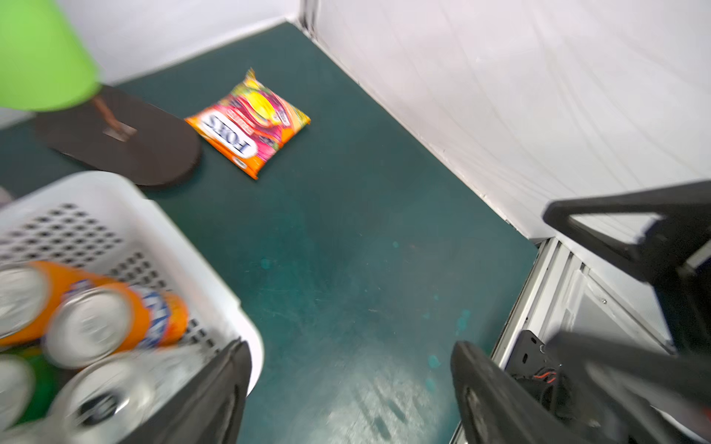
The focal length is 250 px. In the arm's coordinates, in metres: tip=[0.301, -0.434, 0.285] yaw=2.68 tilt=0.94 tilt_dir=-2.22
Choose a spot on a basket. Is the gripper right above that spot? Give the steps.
Basket: at (87, 222)
Going straight down, the gripper lands at: (304, 345)
Error right in the picture: about -0.239 m
Error up in the picture: about 0.111 m
Picture right, in the arm's axes = (cos(yaw), sin(yaw)) = (cos(2.68), sin(2.68)) = (-0.895, 0.445)
Picture up, in the arm's axes = (-sin(yaw), cos(yaw)) = (-0.445, -0.895)
Move = error right * picture right + error up * picture up = -0.239 * (-0.895, 0.445) + 0.111 * (-0.445, -0.895) = (0.165, -0.206) m
Goal = tip + move = (0.301, -0.434) + (0.165, -0.206) = (0.466, -0.640) m
Distance to move = sqrt(0.165^2 + (-0.206)^2) = 0.264 m
Lined up (within 0.02 m)? 0.264 >= 0.02, so no
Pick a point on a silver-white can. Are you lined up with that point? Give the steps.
Silver-white can: at (119, 390)
Going straight down, the gripper lands at: (304, 345)
Error right in the picture: about -0.133 m
Error up in the picture: about -0.024 m
Picture right, in the arm's axes = (cos(yaw), sin(yaw)) = (cos(2.68), sin(2.68)) = (-0.895, 0.445)
Picture up, in the arm's axes = (-sin(yaw), cos(yaw)) = (-0.445, -0.895)
Move = error right * picture right + error up * picture up = -0.133 * (-0.895, 0.445) + (-0.024) * (-0.445, -0.895) = (0.130, -0.038) m
Goal = tip + move = (0.301, -0.434) + (0.130, -0.038) = (0.431, -0.472) m
Distance to move = sqrt(0.130^2 + (-0.038)^2) = 0.135 m
Lined up (within 0.02 m)? 0.135 >= 0.02, so no
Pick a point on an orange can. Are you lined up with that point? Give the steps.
Orange can: at (119, 316)
Going straight down, the gripper lands at: (304, 345)
Error right in the picture: about -0.160 m
Error up in the picture: about 0.023 m
Picture right, in the arm's axes = (cos(yaw), sin(yaw)) = (cos(2.68), sin(2.68)) = (-0.895, 0.445)
Picture up, in the arm's axes = (-sin(yaw), cos(yaw)) = (-0.445, -0.895)
Move = error right * picture right + error up * picture up = -0.160 * (-0.895, 0.445) + 0.023 * (-0.445, -0.895) = (0.133, -0.092) m
Goal = tip + move = (0.301, -0.434) + (0.133, -0.092) = (0.434, -0.526) m
Distance to move = sqrt(0.133^2 + (-0.092)^2) = 0.162 m
Lined up (within 0.02 m)? 0.162 >= 0.02, so no
